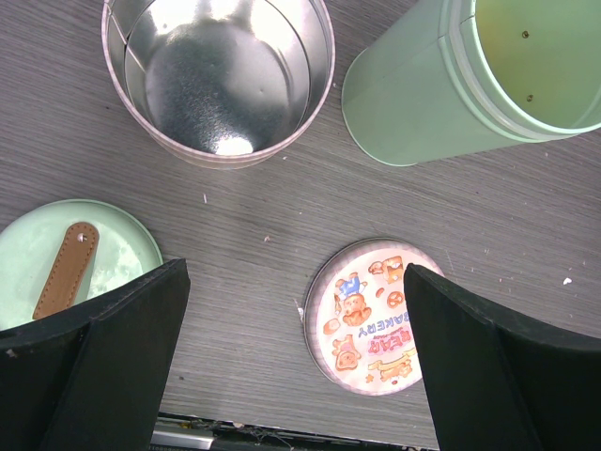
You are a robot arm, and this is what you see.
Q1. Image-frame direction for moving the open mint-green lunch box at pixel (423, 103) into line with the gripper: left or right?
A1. Left

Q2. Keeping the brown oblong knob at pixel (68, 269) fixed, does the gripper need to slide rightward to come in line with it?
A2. No

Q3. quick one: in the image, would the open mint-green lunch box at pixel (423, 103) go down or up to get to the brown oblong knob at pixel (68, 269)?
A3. Down

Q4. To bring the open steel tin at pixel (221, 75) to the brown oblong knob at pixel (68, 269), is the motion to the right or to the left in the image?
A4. Left

